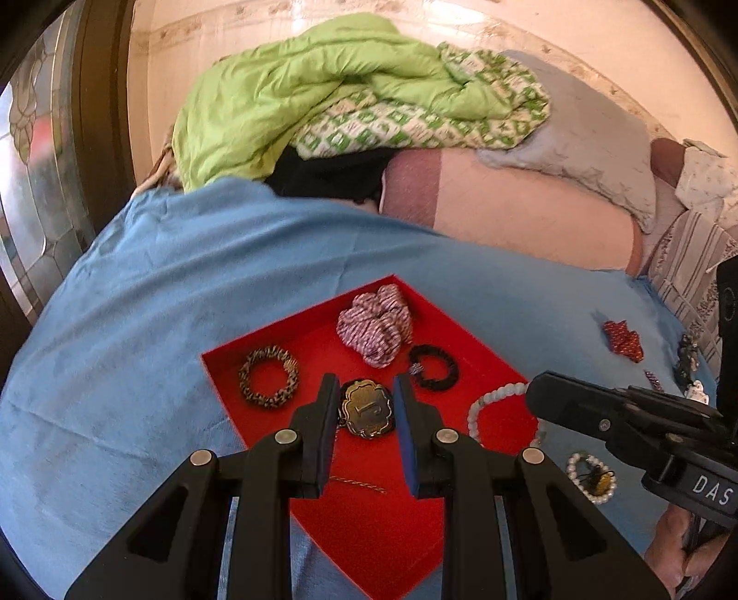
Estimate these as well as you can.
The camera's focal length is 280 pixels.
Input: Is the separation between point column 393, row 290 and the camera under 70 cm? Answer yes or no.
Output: Yes.
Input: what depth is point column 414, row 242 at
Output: It's about 48.5 cm away.
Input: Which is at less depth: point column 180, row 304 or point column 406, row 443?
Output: Point column 406, row 443 is nearer.
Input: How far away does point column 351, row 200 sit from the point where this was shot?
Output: Looks like 56.2 cm.
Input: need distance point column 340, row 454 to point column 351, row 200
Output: Around 49.4 cm, point to point.
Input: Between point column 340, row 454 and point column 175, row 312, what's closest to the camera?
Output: Point column 340, row 454 is in front.
